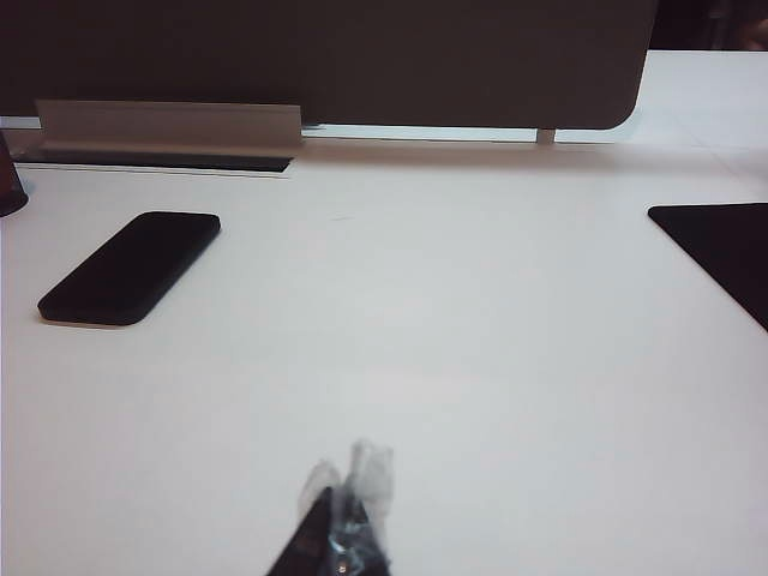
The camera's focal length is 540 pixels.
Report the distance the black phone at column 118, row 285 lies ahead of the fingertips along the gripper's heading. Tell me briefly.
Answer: Still 11.4 inches.
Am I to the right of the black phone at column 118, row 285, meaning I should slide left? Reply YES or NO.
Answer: YES
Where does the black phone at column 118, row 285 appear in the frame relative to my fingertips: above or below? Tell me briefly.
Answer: The black phone at column 118, row 285 appears above the fingertips in the frame.
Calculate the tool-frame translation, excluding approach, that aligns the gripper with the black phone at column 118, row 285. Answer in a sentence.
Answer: You'd move 8.1 inches to the left and 5.3 inches down.
